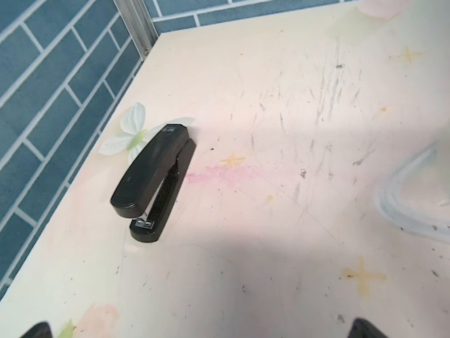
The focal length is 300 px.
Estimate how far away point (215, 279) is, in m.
0.222
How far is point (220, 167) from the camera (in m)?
0.285
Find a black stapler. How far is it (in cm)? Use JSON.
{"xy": [148, 186], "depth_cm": 24.1}
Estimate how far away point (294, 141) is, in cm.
27.6
